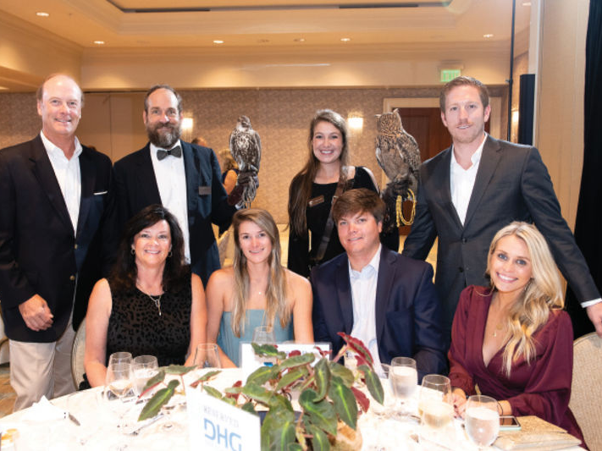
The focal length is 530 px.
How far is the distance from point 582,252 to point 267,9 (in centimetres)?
583

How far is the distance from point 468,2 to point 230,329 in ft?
19.5

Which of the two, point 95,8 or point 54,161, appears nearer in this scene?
point 54,161

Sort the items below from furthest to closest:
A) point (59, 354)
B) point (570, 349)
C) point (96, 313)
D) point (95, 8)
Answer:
point (95, 8)
point (59, 354)
point (96, 313)
point (570, 349)

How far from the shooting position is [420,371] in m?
2.10

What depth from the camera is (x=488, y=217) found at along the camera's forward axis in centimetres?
226

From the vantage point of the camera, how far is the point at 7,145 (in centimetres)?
1060

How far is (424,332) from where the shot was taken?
2.21m

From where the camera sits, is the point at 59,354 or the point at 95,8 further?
the point at 95,8

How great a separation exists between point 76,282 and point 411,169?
1673 millimetres

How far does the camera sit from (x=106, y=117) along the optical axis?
1046 centimetres

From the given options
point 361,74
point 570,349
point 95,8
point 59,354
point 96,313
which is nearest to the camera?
point 570,349

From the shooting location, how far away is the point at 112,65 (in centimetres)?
941

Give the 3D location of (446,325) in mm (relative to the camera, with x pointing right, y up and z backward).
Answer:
(676, -464, -2459)

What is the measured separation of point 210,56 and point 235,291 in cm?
779

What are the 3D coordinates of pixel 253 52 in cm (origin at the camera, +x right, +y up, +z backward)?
(-82, 300, -919)

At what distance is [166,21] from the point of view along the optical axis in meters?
7.87

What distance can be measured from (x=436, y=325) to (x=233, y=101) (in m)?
8.69

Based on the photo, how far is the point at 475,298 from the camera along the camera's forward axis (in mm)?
2004

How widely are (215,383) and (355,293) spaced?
0.89 metres

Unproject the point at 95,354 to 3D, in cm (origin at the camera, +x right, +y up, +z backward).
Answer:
(-80, -50, -207)

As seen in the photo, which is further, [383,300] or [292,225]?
[292,225]

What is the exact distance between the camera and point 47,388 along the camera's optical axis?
2.49m
